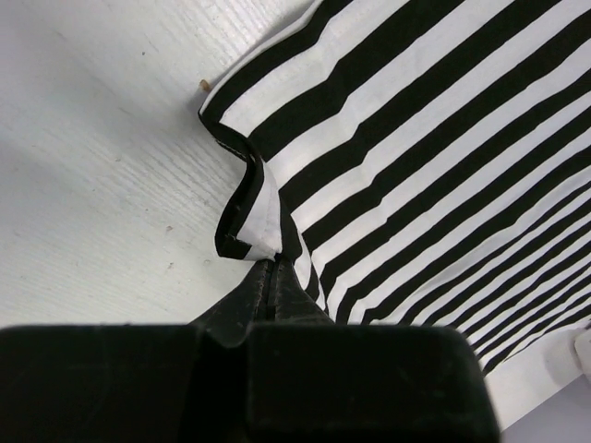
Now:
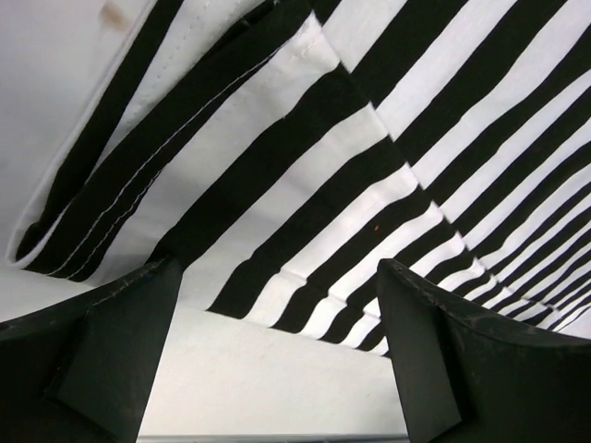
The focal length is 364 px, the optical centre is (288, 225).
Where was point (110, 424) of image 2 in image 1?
on the gripper
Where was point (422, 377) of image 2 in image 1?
on the gripper
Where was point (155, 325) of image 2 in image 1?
on the gripper
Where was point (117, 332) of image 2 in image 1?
on the gripper
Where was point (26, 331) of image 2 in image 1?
on the gripper
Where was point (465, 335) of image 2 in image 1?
on the gripper
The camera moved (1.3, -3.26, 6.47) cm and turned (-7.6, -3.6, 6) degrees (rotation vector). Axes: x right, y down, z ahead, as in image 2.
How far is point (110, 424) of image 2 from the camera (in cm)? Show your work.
In image 1: it moves with the camera, so can't triangulate
Depth: about 9.6 cm
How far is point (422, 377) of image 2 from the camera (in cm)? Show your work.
In image 1: it moves with the camera, so can't triangulate
Depth: about 9.8 cm
